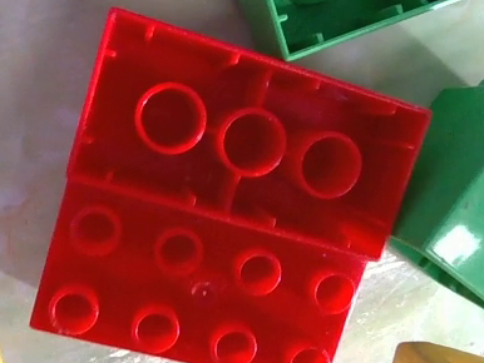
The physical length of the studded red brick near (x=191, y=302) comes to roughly 6.2 centimetres.
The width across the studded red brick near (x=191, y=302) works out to 3.1 centimetres.
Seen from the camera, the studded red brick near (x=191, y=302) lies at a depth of 9.9 centimetres.
